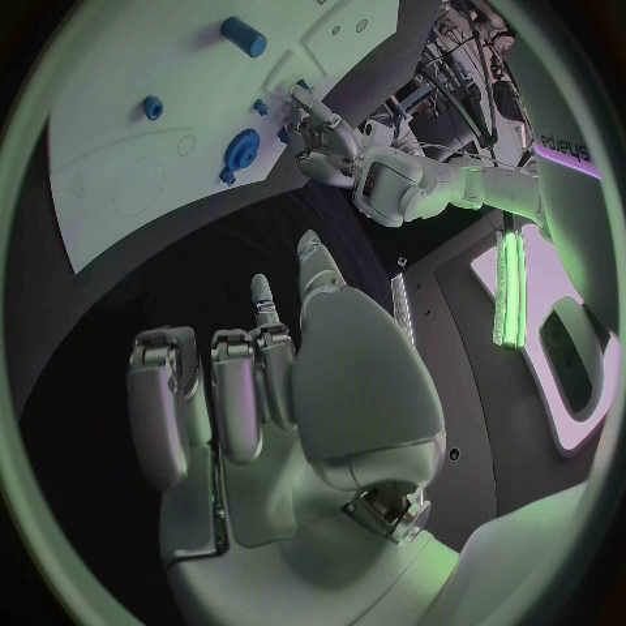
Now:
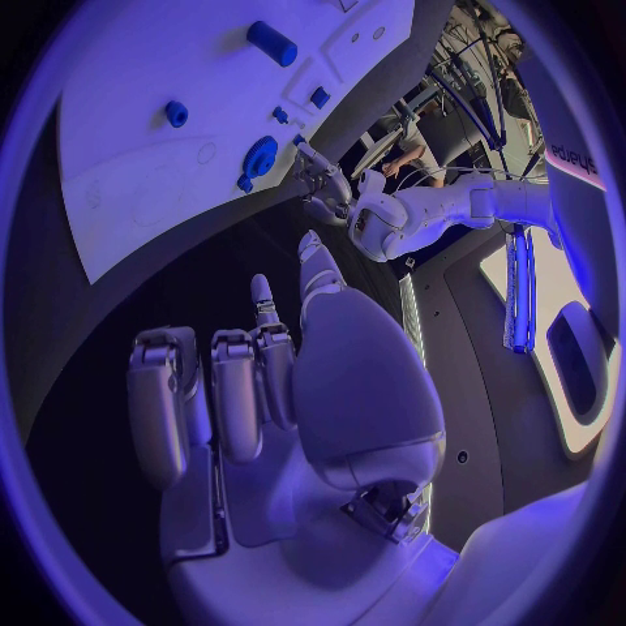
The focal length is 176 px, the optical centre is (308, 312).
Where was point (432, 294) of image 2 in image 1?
[423, 293]
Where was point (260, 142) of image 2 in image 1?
[241, 135]
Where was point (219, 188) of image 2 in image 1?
[201, 180]
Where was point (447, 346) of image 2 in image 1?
[439, 344]
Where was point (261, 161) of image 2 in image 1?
[243, 153]
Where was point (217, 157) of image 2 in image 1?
[197, 149]
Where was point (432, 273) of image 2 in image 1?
[423, 272]
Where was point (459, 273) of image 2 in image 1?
[451, 272]
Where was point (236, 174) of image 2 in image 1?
[218, 166]
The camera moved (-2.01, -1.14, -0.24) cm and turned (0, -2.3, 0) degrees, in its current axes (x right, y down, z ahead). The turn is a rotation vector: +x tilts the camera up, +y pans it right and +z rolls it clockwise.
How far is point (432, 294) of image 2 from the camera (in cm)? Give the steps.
In image 1: (423, 293)
Lens distortion: too large to triangulate
Estimated depth ≈ 178.8 cm
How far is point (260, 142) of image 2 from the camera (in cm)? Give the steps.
In image 1: (241, 135)
Lens distortion: too large to triangulate
Estimated depth ≈ 19.3 cm
